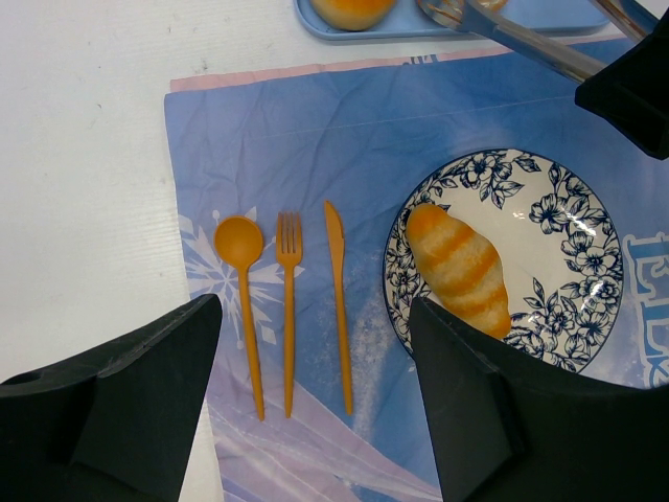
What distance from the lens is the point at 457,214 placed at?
1.190ft

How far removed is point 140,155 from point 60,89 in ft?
0.288

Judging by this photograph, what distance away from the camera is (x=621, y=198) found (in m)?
0.379

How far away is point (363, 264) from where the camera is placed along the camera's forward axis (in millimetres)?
360

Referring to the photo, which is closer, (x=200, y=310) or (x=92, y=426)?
(x=92, y=426)

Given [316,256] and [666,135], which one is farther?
[316,256]

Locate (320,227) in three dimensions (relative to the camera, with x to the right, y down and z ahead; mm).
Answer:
(-8, -26, 358)

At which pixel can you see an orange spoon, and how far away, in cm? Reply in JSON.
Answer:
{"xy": [238, 243], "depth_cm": 34.6}

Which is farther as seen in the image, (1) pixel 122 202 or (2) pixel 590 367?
(2) pixel 590 367

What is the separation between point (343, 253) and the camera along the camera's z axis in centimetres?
35.6

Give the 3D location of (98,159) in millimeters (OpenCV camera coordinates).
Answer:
(-197, -84, 346)

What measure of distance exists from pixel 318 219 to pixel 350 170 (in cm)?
5.1

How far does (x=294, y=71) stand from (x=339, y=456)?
0.341 m

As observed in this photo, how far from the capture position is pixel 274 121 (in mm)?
356

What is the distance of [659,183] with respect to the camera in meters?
0.383

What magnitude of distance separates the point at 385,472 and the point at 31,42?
48.0 cm

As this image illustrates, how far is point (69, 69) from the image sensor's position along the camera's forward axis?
0.345 m

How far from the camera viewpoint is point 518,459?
0.069 meters
